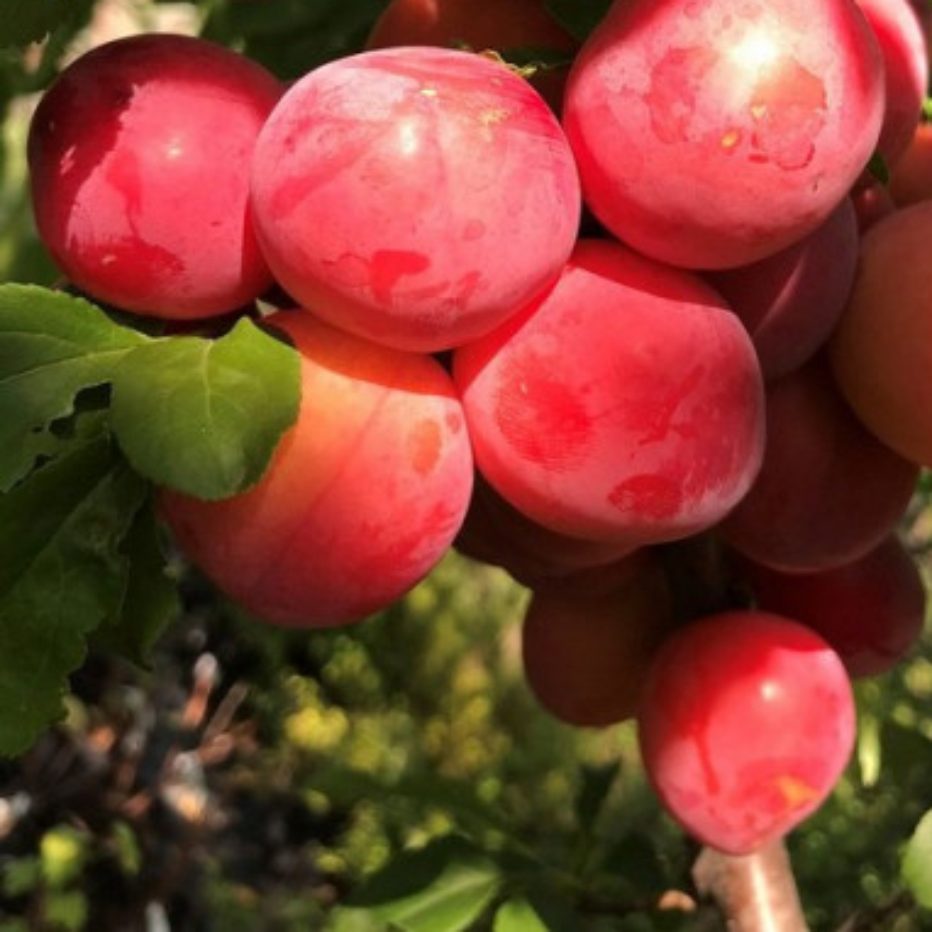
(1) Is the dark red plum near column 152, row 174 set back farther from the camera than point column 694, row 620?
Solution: no
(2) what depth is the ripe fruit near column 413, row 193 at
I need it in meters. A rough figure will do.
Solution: approx. 0.31 m
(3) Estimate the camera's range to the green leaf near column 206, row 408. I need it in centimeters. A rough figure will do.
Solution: approx. 31 cm
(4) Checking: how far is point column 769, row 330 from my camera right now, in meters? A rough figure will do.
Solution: approx. 0.37 m
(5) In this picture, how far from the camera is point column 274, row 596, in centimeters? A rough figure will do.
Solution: approx. 33 cm
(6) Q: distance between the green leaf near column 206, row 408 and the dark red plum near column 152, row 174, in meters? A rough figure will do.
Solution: approx. 0.04 m
